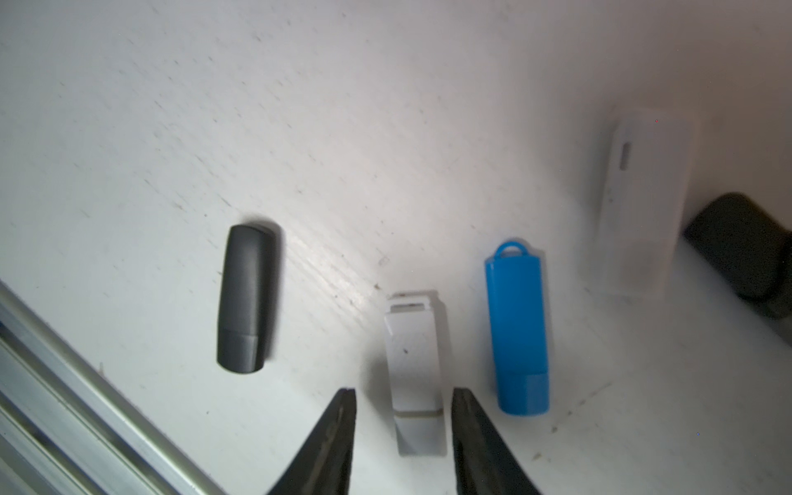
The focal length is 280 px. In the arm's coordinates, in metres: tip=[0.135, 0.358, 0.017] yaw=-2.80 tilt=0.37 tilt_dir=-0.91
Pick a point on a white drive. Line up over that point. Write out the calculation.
White drive: at (418, 372)
Spot straight below the gripper: (398, 396)
Gap right in the image ≈ 0.007 m
Gap up in the image ≈ 0.009 m
Image right, in the arm's axes = (cos(yaw), sin(yaw)) = (cos(-2.80), sin(-2.80)) = (-0.942, -0.335)
Image up, in the arm's axes = (-sin(yaw), cos(yaw)) = (0.335, -0.942)
Move = gap right · image right + gap up · image up = 0.007 · (-0.942, -0.335) + 0.009 · (0.335, -0.942) = (-0.004, -0.011) m
Goal = tip + move = (0.135, 0.358) + (-0.004, -0.011) = (0.131, 0.347) m
Length of the move = √((-0.004)² + (-0.011)²) = 0.012 m
Lined up to begin with (within 0.02 m)? 0.012 < 0.02, so yes
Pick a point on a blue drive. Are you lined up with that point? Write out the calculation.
Blue drive: at (518, 330)
Spot straight below the gripper: (398, 396)
Gap right in the image ≈ 0.039 m
Gap up in the image ≈ 0.026 m
Image right, in the arm's axes = (cos(yaw), sin(yaw)) = (cos(-2.80), sin(-2.80)) = (-0.942, -0.335)
Image up, in the arm's axes = (-sin(yaw), cos(yaw)) = (0.335, -0.942)
Move = gap right · image right + gap up · image up = 0.039 · (-0.942, -0.335) + 0.026 · (0.335, -0.942) = (-0.028, -0.038) m
Goal = tip + move = (0.135, 0.358) + (-0.028, -0.038) = (0.107, 0.320) m
Length of the move = √((-0.028)² + (-0.038)²) = 0.047 m
Lined up (within 0.02 m)? 0.047 ≥ 0.02, so no
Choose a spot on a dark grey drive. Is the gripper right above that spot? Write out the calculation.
Dark grey drive: at (248, 298)
Spot straight below the gripper: (398, 396)
Gap right in the image ≈ -0.053 m
Gap up in the image ≈ 0.033 m
Image right, in the arm's axes = (cos(yaw), sin(yaw)) = (cos(-2.80), sin(-2.80)) = (-0.942, -0.335)
Image up, in the arm's axes = (-sin(yaw), cos(yaw)) = (0.335, -0.942)
Move = gap right · image right + gap up · image up = -0.053 · (-0.942, -0.335) + 0.033 · (0.335, -0.942) = (0.061, -0.013) m
Goal = tip + move = (0.135, 0.358) + (0.061, -0.013) = (0.196, 0.345) m
Length of the move = √(0.061² + (-0.013)²) = 0.062 m
Lined up (within 0.02 m)? 0.062 ≥ 0.02, so no
